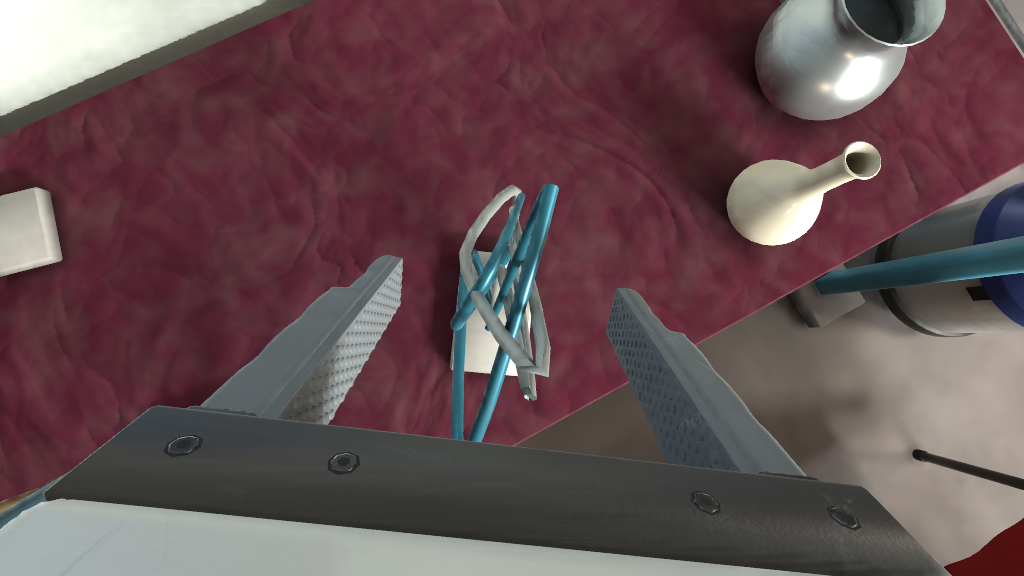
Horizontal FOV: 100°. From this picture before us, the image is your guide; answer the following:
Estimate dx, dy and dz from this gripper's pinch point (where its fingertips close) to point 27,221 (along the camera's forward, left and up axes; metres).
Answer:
(0.298, 0.561, 0.081)

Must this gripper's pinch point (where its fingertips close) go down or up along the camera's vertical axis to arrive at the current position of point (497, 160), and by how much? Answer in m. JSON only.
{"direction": "up", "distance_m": 0.167}

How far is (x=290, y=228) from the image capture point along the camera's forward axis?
536mm

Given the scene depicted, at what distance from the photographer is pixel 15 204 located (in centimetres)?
50.8

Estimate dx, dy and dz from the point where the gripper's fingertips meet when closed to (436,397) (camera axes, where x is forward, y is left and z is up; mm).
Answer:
(313, 88, -127)

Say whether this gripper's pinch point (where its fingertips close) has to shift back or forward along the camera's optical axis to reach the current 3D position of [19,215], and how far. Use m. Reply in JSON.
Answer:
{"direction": "forward", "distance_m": 0.298}

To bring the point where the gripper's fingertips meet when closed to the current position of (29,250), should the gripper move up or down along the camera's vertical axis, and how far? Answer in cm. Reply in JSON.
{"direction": "up", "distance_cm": 4.7}

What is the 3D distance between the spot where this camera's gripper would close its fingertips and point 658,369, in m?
0.084

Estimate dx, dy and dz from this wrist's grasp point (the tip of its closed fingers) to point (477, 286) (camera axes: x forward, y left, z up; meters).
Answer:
(0.053, 0.019, 0.005)

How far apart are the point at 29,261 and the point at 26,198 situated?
7.5 centimetres

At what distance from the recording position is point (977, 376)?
4.242 ft

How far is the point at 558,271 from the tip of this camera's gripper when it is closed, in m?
0.342

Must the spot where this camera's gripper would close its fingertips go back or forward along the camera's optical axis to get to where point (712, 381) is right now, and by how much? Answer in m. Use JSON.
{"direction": "back", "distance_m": 0.076}

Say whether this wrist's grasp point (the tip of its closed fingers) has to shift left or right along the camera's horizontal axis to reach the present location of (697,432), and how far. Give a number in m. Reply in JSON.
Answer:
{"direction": "right", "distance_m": 0.051}

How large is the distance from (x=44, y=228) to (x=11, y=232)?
35mm

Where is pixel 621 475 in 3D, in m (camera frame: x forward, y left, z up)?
(0.074, -0.019, -0.032)

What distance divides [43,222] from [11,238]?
1.47 inches

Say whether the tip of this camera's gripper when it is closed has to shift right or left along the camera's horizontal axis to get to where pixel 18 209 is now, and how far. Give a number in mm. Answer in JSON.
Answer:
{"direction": "left", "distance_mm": 573}

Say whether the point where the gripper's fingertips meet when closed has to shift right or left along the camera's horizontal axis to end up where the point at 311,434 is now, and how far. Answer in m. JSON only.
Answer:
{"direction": "left", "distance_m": 0.031}

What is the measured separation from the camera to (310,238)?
21.09 inches
